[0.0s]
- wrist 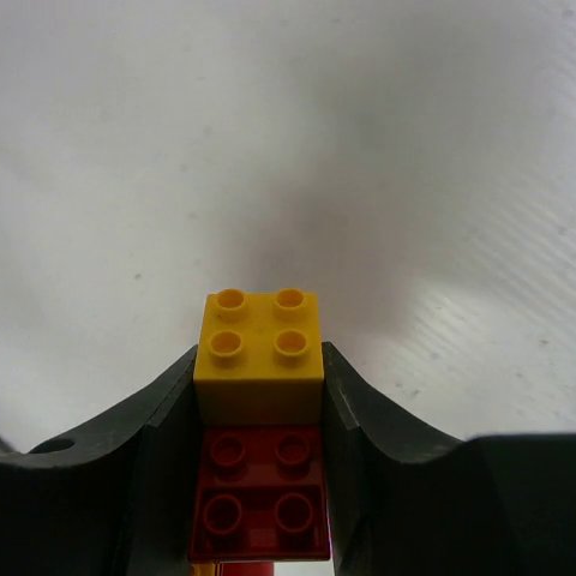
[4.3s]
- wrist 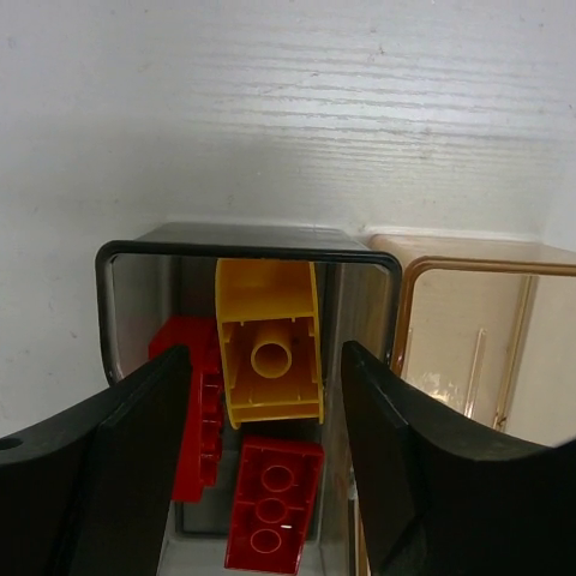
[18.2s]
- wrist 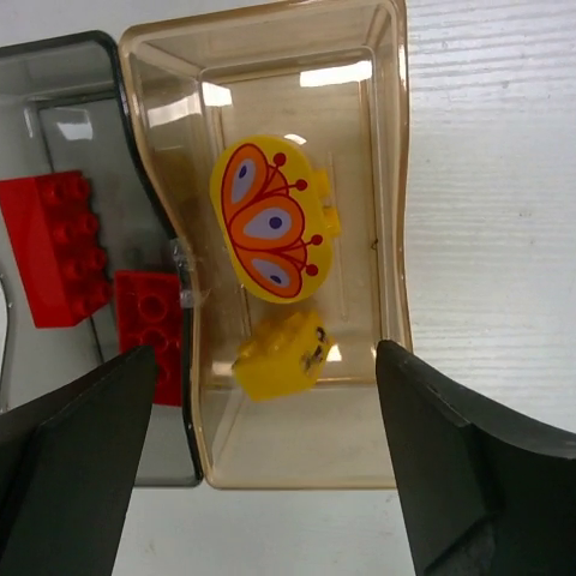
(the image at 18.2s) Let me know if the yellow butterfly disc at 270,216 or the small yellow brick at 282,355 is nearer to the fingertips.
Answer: small yellow brick
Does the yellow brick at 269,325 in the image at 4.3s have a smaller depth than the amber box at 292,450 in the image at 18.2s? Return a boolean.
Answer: true
